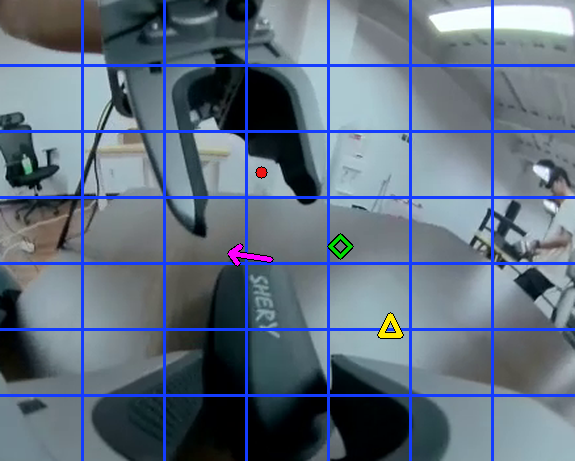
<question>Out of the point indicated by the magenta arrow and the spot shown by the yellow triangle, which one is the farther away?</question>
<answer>the point indicated by the magenta arrow</answer>
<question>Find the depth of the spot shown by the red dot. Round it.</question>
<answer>about 95 inches</answer>
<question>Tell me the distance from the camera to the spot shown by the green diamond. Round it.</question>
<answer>about 14 inches</answer>
